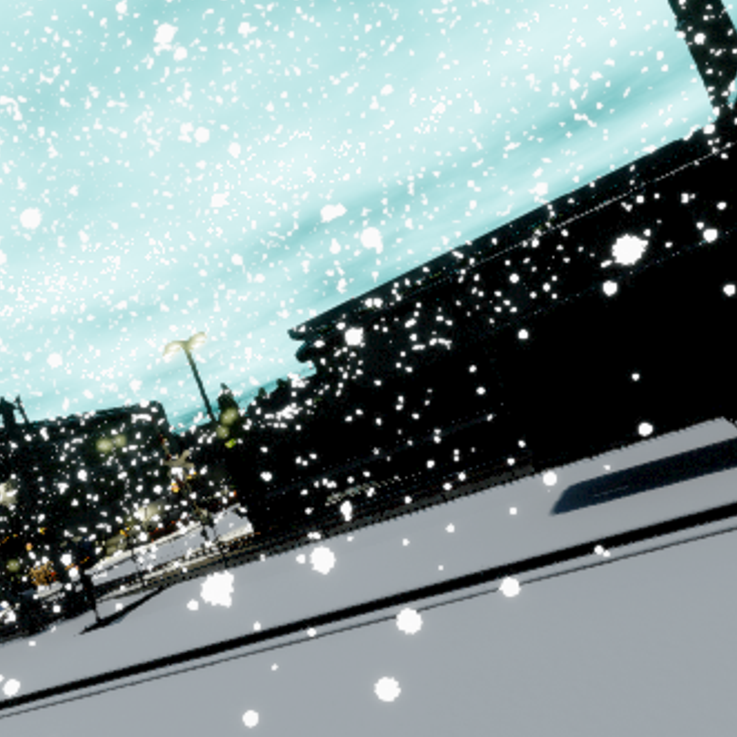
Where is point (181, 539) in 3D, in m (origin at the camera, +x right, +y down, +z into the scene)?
(-14.87, 13.60, 53.80)

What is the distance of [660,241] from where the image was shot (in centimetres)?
3304

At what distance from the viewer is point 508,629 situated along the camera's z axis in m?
9.31

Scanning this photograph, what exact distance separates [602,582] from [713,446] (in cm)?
638

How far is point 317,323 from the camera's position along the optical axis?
46.6 metres

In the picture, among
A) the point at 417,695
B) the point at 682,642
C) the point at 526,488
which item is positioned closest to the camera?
the point at 682,642

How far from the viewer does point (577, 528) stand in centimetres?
1220

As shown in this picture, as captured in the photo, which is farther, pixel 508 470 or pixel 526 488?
pixel 508 470

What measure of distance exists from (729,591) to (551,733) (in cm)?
306

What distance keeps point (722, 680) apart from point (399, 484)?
23.7 metres

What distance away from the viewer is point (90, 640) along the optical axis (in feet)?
61.5

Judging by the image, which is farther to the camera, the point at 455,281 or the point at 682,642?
the point at 455,281

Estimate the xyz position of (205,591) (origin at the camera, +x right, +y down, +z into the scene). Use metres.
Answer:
(-0.93, 1.27, 3.87)

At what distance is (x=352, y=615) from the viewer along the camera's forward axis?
12219 millimetres

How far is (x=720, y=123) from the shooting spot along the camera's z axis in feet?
127

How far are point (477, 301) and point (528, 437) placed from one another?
30.5m

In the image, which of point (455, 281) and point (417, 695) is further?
point (455, 281)

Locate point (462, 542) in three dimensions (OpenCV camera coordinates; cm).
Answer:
(175, 349, 1434)

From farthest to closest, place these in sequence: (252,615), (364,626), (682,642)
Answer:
(252,615), (364,626), (682,642)

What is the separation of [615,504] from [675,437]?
684 centimetres

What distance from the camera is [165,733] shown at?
9623mm

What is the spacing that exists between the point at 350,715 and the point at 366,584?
540 centimetres

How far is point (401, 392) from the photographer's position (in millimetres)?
27220
